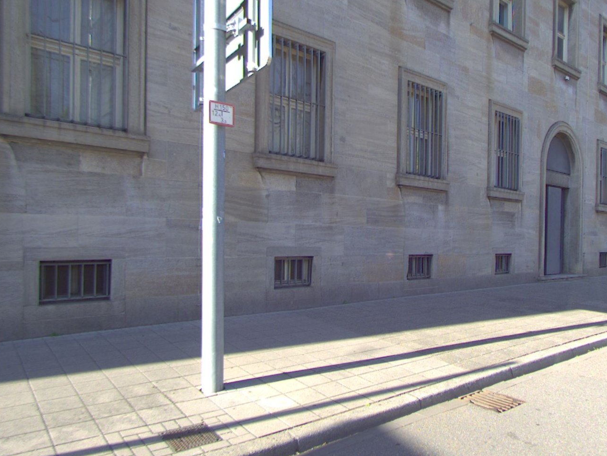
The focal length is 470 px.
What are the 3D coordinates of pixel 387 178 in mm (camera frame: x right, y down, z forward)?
(1741, -968, 9501)

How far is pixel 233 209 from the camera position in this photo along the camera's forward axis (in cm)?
756

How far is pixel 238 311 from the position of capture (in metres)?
7.59

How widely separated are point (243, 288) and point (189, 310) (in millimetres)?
964

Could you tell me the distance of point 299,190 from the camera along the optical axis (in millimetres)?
8283

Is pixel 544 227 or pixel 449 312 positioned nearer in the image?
pixel 449 312

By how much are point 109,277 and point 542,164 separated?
11.8 meters

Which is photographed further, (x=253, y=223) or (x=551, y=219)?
(x=551, y=219)

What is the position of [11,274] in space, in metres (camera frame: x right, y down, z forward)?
(-3.45, 0.54, 5.92)

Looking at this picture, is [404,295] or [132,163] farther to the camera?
[404,295]

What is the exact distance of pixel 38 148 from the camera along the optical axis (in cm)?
610

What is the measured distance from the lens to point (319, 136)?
846cm

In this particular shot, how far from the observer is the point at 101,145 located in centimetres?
645

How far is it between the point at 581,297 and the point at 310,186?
6.82 metres

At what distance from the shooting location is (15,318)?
5.92 metres

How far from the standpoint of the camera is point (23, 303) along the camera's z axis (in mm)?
6005

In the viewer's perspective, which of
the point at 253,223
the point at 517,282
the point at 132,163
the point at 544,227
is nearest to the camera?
the point at 132,163

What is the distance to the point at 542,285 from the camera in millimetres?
11997

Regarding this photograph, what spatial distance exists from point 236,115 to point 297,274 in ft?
14.5

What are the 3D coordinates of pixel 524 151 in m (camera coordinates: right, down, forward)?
(6.16, -2.05, 12.51)

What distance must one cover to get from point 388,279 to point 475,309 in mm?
1877

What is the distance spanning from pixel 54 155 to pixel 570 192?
1481 cm

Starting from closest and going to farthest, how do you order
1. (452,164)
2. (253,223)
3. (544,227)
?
(253,223) < (452,164) < (544,227)
